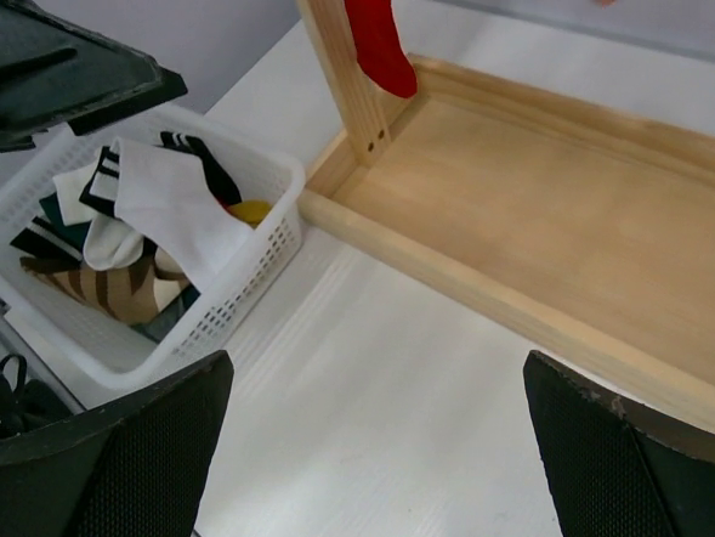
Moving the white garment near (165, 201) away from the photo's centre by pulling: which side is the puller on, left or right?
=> left
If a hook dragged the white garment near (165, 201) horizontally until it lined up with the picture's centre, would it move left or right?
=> right
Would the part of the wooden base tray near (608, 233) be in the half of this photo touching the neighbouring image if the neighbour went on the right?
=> yes
